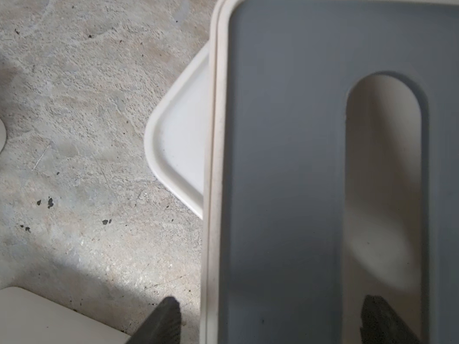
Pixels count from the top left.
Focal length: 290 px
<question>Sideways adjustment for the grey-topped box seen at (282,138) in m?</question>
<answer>0.003 m to the right</answer>
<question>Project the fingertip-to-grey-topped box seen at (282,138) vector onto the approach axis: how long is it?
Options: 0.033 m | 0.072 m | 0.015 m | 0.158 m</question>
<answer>0.033 m</answer>
